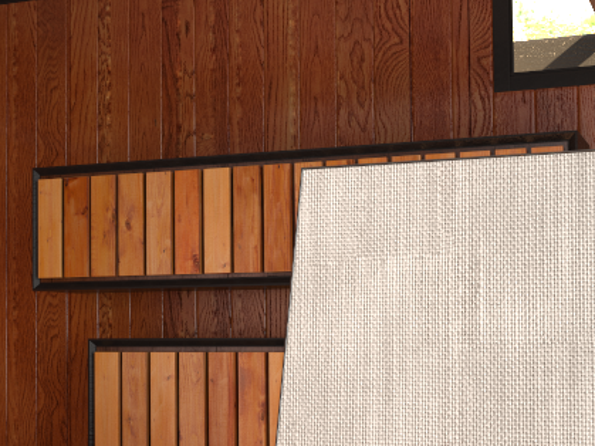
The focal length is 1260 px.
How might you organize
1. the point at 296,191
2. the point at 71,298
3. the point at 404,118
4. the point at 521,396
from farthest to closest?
1. the point at 71,298
2. the point at 404,118
3. the point at 296,191
4. the point at 521,396

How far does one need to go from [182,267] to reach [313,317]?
2585mm

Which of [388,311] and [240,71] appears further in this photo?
[240,71]

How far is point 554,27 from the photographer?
149 inches

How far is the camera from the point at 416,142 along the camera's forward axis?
11.6ft

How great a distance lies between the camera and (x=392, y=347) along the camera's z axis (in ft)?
3.72

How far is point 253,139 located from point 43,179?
0.68m

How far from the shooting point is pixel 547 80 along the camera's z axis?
3761mm

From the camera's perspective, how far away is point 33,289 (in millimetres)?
3901

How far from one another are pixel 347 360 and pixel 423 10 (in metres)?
2.86

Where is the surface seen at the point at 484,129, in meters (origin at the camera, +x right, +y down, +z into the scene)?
(0.54, -0.27, 3.80)

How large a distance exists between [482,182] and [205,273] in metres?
2.61

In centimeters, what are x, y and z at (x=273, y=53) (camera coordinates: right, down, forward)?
(-8, -54, 403)

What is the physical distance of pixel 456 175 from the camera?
114 cm

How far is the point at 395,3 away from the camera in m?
3.91

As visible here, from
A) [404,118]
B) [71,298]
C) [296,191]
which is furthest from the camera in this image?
[71,298]

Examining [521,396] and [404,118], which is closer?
[521,396]

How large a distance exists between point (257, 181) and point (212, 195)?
0.48ft

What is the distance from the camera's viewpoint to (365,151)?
3600mm

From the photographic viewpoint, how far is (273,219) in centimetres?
364

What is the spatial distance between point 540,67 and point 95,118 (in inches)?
56.9

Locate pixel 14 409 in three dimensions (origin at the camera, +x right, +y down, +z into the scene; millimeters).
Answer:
(-967, 640, 4227)

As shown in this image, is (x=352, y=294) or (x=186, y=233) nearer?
(x=352, y=294)
